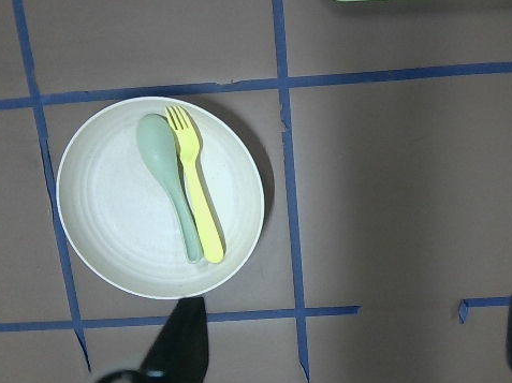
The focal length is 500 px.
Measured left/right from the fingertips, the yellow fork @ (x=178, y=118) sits 151 mm left.
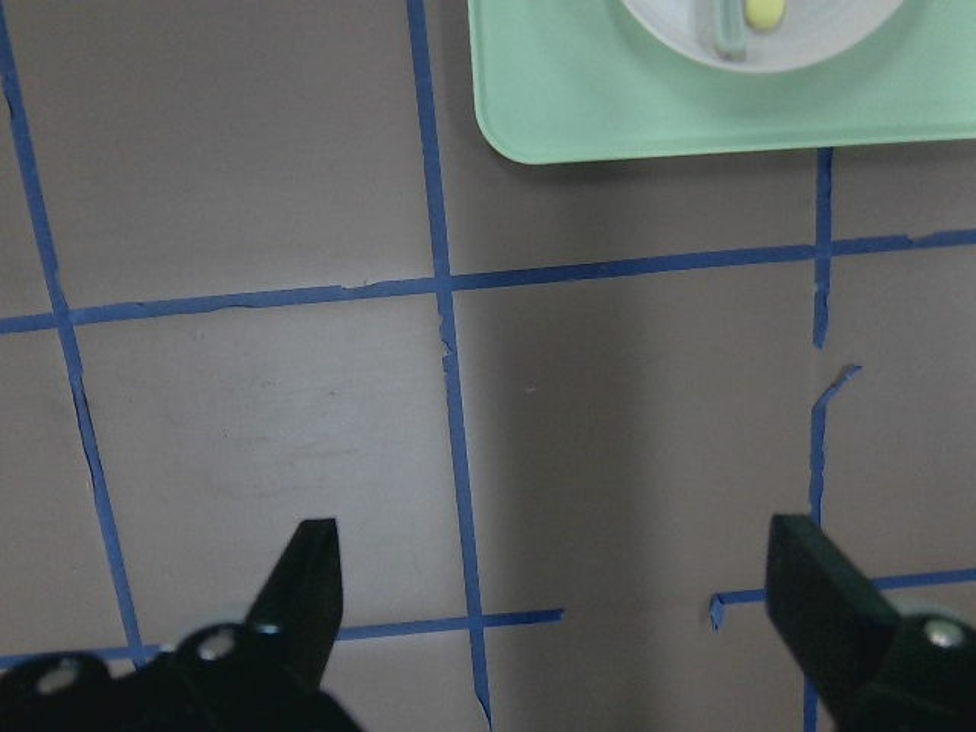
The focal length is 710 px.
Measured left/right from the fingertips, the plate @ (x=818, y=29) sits 167 mm right.
